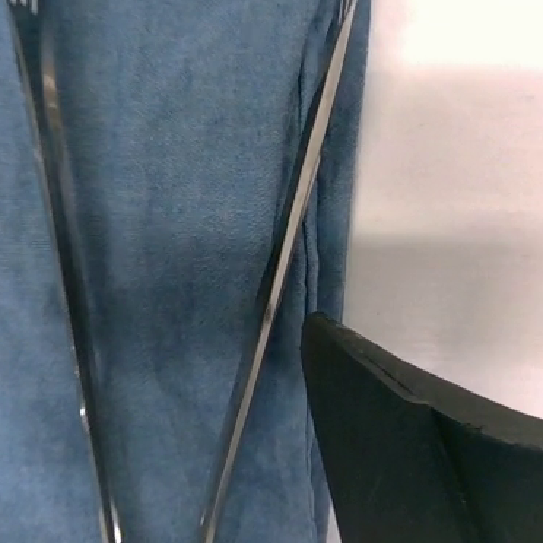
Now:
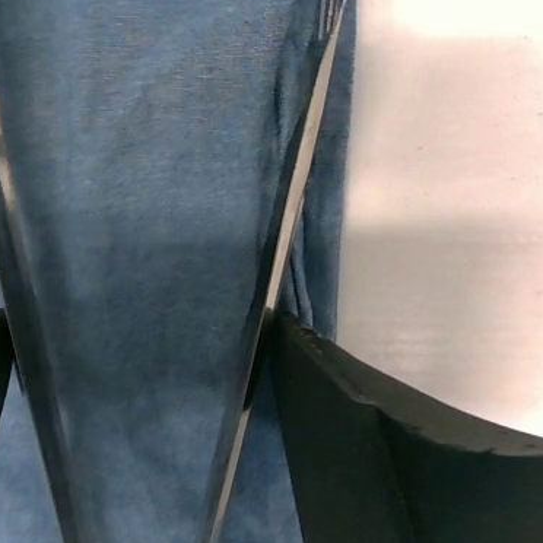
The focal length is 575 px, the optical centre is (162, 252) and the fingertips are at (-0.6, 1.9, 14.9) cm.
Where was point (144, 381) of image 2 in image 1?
[172, 322]
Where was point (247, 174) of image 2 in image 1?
[272, 136]
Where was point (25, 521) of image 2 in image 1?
[58, 451]
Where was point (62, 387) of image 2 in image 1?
[98, 329]
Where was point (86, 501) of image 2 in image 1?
[114, 434]
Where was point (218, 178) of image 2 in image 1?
[246, 142]
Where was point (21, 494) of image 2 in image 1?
[55, 426]
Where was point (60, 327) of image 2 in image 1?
[100, 273]
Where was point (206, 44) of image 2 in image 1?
[242, 24]
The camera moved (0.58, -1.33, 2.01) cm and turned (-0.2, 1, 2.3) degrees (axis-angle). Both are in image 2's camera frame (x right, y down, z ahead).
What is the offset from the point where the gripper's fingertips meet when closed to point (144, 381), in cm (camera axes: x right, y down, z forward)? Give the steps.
Same point in image 1: (172, 322)
Lens distortion: small
Corrected for the turn = (172, 322) rotated by (0.2, -1, -2.3) degrees = (165, 320)
Shift in y = 320 - 381 = -61 px
Pixels from centre = 320 - 252 = 68 px
Depth = (focal length * move down - pixels from centre * move ahead) / shift = (575 * (-1.33) - 68 * 2.01) / (-61) = (-764.75 - 136.68) / (-61) = -901.43 / (-61) = 14.8 cm
Right of the camera = (x - centre x) * depth / focal length = (144 - 162) * 14.8 / 575 = -0.5 cm
Down from the camera = (y - centre y) * depth / focal length = (381 - 252) * 14.8 / 575 = 3.3 cm
From the fingertips = (right, down, depth) - fingertips = (-0.5, 3.3, 14.8) - (-0.6, 1.9, 14.9) = (0.1, 1.4, -0.1) cm
Between the fingers? yes
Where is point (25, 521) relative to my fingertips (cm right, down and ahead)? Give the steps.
Same point in image 1: (58, 451)
Lens distortion: small
Corrected for the turn = (58, 451) rotated by (0.2, -1, -2.3) degrees = (56, 454)
Shift in y = 454 - 521 = -67 px
Pixels from centre = 454 - 252 = 202 px
Depth = (focal length * move down - pixels from centre * move ahead) / shift = (575 * (-1.33) - 202 * 2.01) / (-67) = (-764.75 - 406.02) / (-67) = -1170.77 / (-67) = 17.5 cm
Right of the camera = (x - centre x) * depth / focal length = (25 - 162) * 17.5 / 575 = -4.2 cm
Down from the camera = (y - centre y) * depth / focal length = (521 - 252) * 17.5 / 575 = 8.2 cm
From the fingertips = (right, down, depth) - fingertips = (-4.2, 8.2, 17.5) - (-0.6, 1.9, 14.9) = (-3.6, 6.3, 2.6) cm
Between the fingers? no
